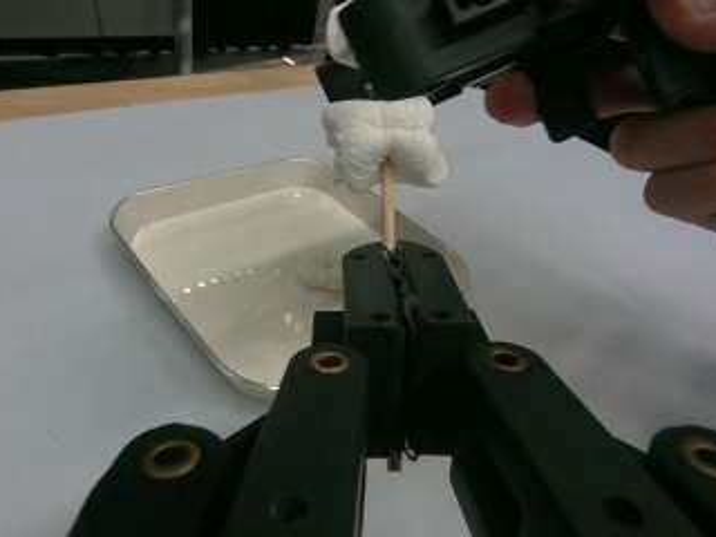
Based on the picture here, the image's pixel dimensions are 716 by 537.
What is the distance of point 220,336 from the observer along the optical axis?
0.22 meters

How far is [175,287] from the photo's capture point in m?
0.23

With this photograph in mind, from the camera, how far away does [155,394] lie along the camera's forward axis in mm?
190

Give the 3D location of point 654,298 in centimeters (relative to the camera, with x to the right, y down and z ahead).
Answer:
(19.3, 2.0, 32.1)

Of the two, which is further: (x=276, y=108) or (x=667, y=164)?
(x=276, y=108)

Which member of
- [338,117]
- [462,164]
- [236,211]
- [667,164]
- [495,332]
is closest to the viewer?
[338,117]

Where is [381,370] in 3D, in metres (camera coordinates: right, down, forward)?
(0.004, 0.017, 0.079)

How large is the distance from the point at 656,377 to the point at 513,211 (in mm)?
153

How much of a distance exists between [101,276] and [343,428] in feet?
0.70

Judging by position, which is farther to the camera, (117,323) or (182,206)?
(182,206)

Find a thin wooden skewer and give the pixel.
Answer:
(385, 211)

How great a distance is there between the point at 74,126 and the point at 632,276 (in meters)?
0.40

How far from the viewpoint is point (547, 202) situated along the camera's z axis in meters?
0.40

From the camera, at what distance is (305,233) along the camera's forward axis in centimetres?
29.1

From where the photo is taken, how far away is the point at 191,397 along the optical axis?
0.19 metres

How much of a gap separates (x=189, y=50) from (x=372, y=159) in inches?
73.56

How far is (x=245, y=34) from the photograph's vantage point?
2.30 metres

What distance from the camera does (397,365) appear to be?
79mm

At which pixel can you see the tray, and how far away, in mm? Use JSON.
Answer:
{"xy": [204, 202], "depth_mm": 286}
